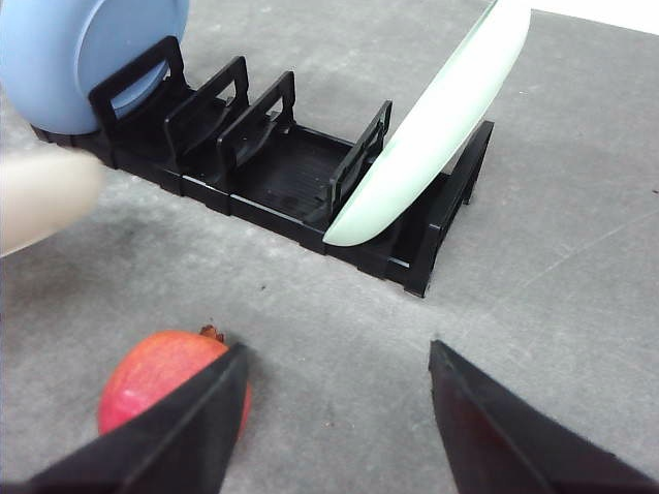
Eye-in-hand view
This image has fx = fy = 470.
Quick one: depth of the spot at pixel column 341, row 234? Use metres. Roughly 0.276 m.
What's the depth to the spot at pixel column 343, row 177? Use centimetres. The camera is 33.9 cm from the spot at pixel column 343, row 177.
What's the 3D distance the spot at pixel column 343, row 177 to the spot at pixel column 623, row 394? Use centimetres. I get 23.4 cm.
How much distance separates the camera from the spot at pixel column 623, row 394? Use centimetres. About 29.8 cm.
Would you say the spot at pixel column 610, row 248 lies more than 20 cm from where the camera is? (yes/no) yes
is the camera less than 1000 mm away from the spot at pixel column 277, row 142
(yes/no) yes
